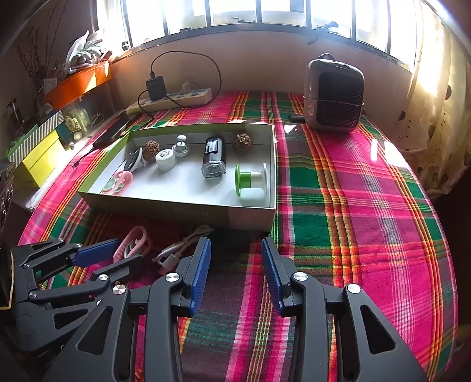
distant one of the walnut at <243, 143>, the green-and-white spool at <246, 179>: The walnut.
